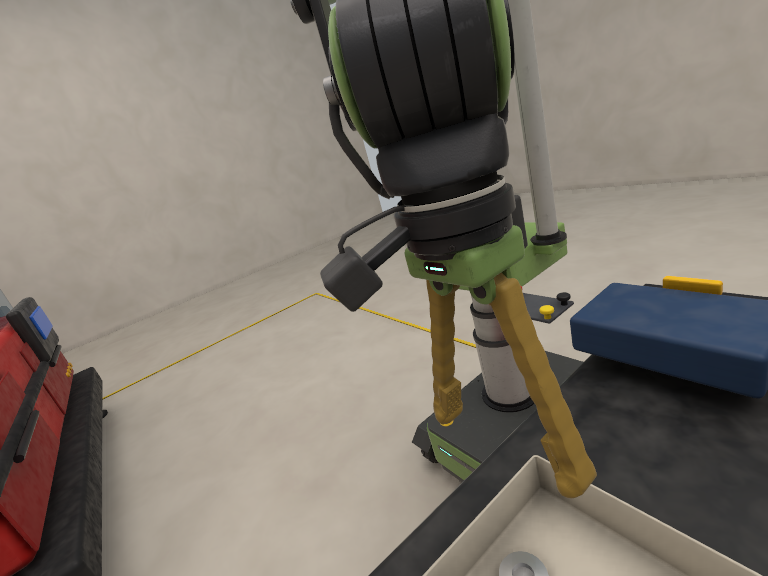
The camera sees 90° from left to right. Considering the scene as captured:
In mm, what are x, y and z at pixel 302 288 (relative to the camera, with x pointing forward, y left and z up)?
(4040, 857, -5)

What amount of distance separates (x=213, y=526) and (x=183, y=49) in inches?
199.11

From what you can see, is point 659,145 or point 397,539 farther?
point 659,145

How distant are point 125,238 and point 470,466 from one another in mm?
4693

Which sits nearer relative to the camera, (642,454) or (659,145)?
(642,454)

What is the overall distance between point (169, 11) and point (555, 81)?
4476 millimetres

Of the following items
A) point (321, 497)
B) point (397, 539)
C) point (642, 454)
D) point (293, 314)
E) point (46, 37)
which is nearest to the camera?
point (642, 454)

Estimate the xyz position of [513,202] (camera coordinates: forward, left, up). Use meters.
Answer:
(0.210, -0.071, 0.047)

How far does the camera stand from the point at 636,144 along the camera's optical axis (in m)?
4.066

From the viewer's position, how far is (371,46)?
0.169 metres

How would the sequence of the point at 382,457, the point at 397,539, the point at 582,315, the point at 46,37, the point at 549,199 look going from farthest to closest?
the point at 46,37 → the point at 382,457 → the point at 397,539 → the point at 549,199 → the point at 582,315

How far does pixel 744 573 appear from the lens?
0.286 m

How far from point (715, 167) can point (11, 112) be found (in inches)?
267.31

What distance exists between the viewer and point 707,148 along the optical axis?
3632mm

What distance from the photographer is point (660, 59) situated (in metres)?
3.626

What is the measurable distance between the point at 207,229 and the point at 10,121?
2.007 m

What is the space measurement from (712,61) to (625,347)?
4327 millimetres

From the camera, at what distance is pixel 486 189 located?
0.198 m

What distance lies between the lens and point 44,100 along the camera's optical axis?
152.02 inches

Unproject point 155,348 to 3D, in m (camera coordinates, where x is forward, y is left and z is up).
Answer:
(3.558, 2.115, -0.560)

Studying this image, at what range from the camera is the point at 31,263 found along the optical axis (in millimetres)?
3970

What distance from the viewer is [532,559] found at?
363mm

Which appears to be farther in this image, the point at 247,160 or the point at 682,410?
the point at 247,160
